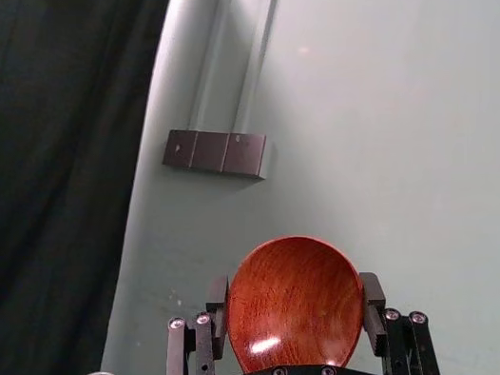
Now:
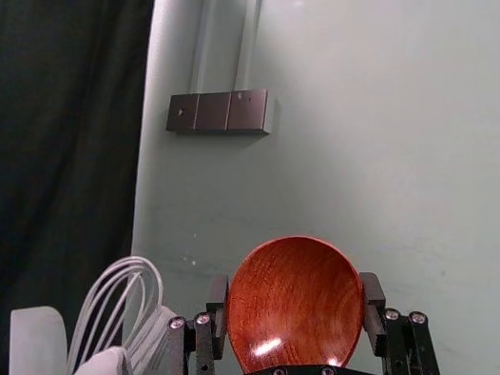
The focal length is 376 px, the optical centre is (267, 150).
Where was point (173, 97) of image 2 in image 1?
[172, 132]
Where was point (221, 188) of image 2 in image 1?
[213, 229]
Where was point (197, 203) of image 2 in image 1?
[187, 241]
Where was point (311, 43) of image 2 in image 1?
[312, 92]
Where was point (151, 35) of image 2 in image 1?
[155, 68]
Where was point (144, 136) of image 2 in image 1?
[140, 169]
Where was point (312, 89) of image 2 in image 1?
[309, 139]
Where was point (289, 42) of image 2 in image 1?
[290, 89]
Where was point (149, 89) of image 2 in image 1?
[149, 122]
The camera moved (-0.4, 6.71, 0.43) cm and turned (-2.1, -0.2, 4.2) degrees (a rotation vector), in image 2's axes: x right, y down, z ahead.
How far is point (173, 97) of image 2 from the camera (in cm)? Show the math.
Match in image 1: (172, 132)
Lens distortion: small
Without the rotation = (172, 132) rotated by (2.1, 0.2, -4.2) degrees = (172, 125)
Parallax in y = 125 - 97 = 28 px
Pixels from centre = 125 - 150 = -25 px
Depth = (focal length × move down - pixels from centre × move ahead) / parallax = (376 × 6.71 - (-25) × 0.43) / 28 = (2522.96 - (-10.75)) / 28 = 2533.71 / 28 = 90.5 cm
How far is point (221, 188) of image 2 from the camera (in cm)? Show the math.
Match in image 1: (213, 229)
Lens distortion: small
Without the rotation = (213, 229) rotated by (2.1, 0.2, -4.2) degrees = (220, 218)
Parallax in y = 218 - 188 = 30 px
Pixels from centre = 218 - 150 = 68 px
Depth = (focal length × move down - pixels from centre × move ahead) / parallax = (376 × 6.71 - 68 × 0.43) / 30 = (2522.96 - 29.24) / 30 = 2493.72 / 30 = 83.1 cm
